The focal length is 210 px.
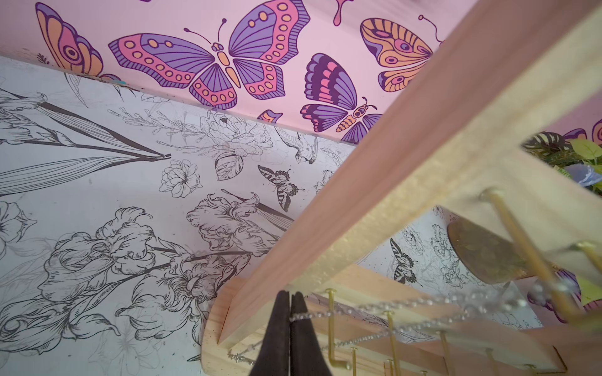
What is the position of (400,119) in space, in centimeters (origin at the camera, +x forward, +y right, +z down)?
(6.3, 3.3, -1.8)

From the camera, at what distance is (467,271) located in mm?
458

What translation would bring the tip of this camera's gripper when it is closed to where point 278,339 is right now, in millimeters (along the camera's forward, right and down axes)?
(-27, -4, -4)

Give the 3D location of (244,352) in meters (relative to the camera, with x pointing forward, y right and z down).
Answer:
(0.212, -0.047, 0.158)

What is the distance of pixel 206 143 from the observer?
0.363 meters

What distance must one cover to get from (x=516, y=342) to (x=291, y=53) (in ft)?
1.452

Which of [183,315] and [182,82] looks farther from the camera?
[182,82]

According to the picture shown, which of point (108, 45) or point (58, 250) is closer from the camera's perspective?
point (58, 250)

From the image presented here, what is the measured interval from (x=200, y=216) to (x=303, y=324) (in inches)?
9.88

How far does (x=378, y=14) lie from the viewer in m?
0.373

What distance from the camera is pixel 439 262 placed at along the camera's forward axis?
437 millimetres

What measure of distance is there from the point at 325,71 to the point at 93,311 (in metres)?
0.478

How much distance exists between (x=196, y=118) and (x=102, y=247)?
0.239 metres

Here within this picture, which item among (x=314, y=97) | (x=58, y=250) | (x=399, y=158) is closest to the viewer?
(x=399, y=158)

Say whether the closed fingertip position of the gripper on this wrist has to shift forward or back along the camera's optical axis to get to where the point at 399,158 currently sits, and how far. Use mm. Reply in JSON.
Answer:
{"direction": "back", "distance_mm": 37}

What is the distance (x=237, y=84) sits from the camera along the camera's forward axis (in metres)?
0.415

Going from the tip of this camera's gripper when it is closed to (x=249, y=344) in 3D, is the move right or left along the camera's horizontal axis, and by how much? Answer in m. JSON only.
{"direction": "left", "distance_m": 0.041}

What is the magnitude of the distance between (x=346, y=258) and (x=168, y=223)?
0.850 ft

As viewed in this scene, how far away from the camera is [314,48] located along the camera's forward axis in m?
0.396

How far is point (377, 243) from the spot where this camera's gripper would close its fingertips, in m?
0.049

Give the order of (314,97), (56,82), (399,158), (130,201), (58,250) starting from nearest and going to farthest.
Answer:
(399,158), (58,250), (130,201), (56,82), (314,97)

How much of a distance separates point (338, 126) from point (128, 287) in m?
0.500

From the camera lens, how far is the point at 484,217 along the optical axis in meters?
0.066

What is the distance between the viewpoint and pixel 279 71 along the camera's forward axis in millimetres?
416

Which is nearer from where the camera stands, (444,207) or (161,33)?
(444,207)

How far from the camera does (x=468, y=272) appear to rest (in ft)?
1.505

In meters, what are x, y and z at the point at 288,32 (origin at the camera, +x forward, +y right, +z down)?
(0.368, -0.004, -0.248)
